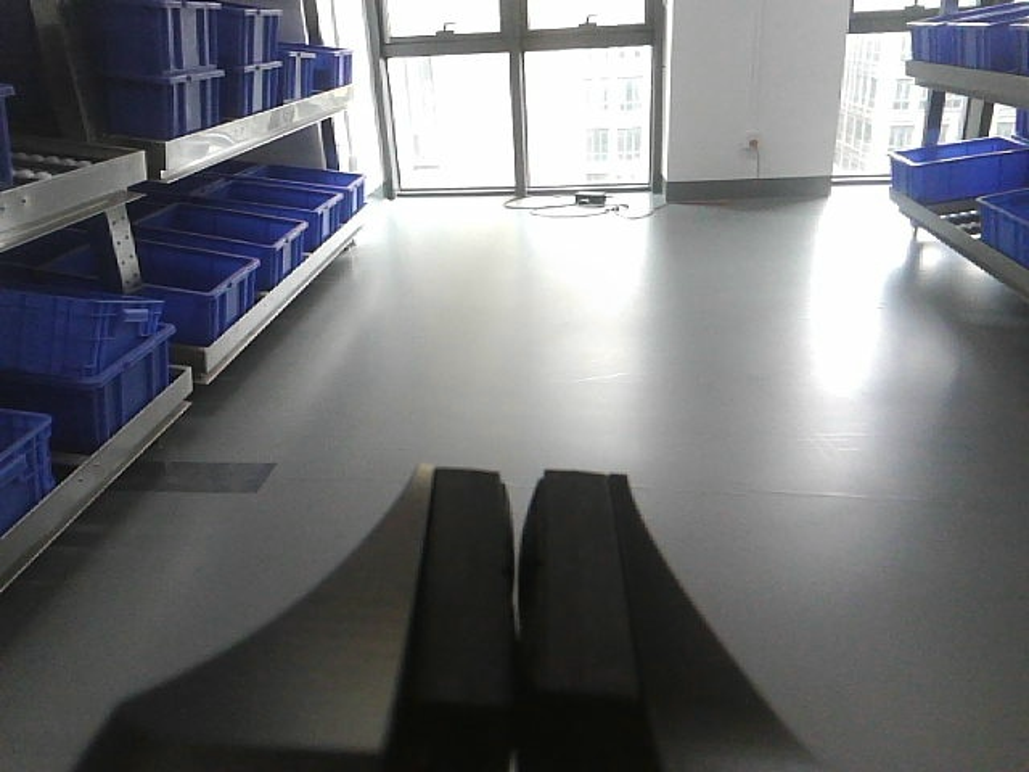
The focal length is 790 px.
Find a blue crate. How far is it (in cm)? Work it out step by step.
Pixel: (26, 475)
Edges: (27, 412), (27, 512)
Apparent span = 512 − 412 = 100 px
Real span ≈ 18.4 cm
Distance from the camera = focal length × real span ÷ apparent span = 790 × 18.4 ÷ 100 = 145.4 cm
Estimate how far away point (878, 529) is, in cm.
165.4
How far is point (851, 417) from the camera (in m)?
2.113
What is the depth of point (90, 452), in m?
1.697
